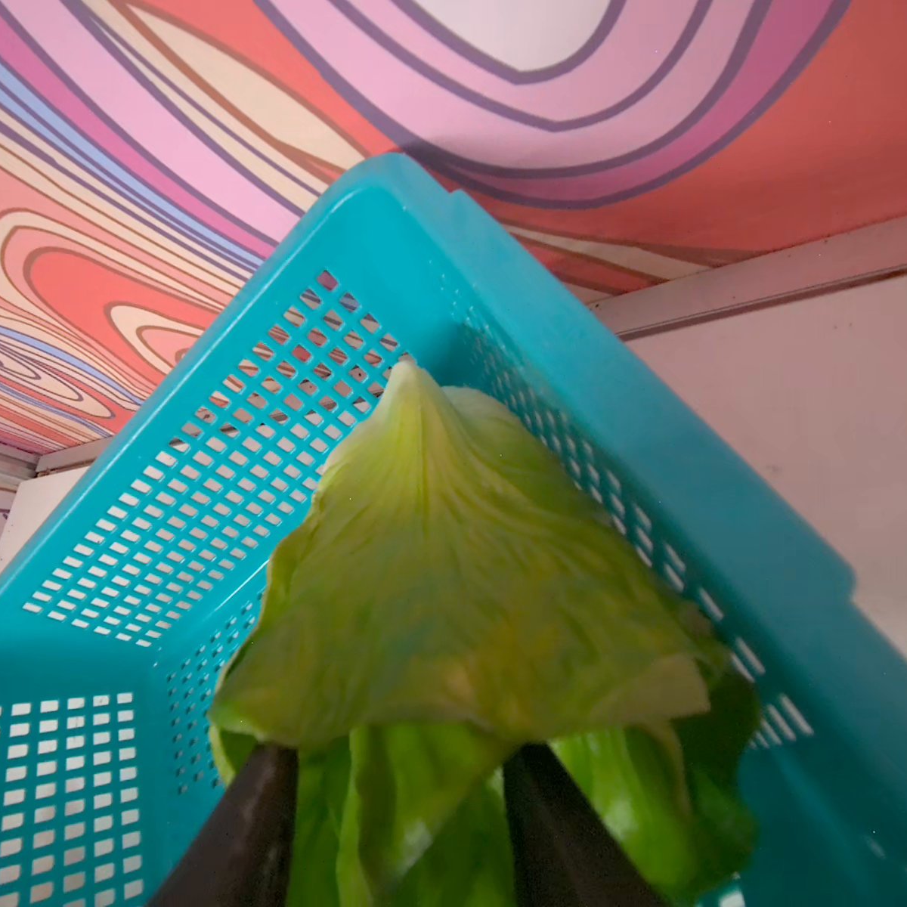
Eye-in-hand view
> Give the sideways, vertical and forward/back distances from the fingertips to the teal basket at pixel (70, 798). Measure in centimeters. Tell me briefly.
Looks like 17.7 cm left, 19.0 cm down and 10.3 cm forward.
